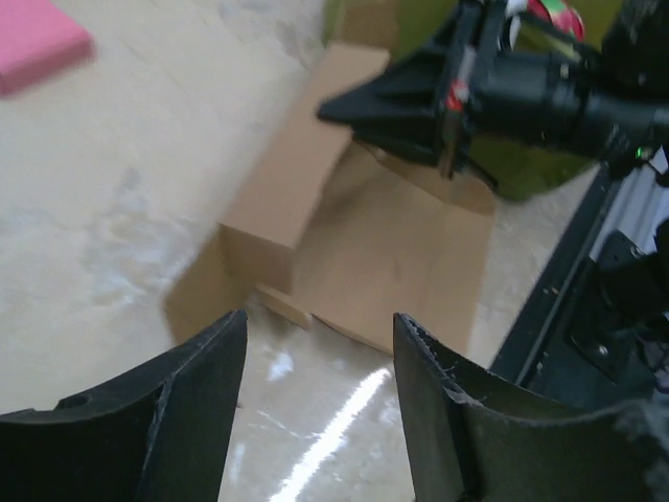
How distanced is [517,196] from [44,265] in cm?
45.7

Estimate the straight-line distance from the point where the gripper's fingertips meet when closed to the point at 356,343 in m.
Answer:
0.20

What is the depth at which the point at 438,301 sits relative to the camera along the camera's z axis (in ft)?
1.25

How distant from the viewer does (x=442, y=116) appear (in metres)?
0.23

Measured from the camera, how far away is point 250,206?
0.24m

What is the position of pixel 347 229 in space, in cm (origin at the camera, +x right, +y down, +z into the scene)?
(0.6, -2.3, 38.0)

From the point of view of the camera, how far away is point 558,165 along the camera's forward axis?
1.352 feet

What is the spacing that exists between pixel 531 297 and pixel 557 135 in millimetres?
228

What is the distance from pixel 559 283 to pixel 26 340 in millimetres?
488

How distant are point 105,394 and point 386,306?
29.7 cm

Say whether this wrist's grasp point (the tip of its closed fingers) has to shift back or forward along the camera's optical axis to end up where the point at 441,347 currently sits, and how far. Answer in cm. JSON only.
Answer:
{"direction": "back", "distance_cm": 3.9}

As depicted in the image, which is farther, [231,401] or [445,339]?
[445,339]

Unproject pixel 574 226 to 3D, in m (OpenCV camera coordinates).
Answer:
(0.292, -0.035, 0.506)

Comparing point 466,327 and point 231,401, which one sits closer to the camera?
point 231,401

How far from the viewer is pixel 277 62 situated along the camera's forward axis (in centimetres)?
43.8

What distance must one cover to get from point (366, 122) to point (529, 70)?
0.10m

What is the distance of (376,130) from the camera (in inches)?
10.41

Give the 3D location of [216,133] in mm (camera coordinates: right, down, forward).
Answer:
(-114, -111, 373)

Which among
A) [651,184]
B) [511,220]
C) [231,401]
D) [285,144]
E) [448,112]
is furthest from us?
[651,184]

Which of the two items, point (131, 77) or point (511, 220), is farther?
point (511, 220)

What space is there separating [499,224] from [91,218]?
15.61 inches

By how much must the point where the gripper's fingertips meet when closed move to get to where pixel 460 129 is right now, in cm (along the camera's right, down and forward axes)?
(7.9, -9.9, 9.4)

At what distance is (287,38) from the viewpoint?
0.46 metres

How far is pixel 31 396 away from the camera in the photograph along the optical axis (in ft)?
0.81

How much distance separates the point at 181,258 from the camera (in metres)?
0.31

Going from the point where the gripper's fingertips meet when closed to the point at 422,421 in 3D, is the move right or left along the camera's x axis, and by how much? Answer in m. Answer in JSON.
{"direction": "right", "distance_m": 0.028}

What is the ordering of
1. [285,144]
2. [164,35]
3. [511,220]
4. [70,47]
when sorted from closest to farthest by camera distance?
[285,144], [70,47], [164,35], [511,220]
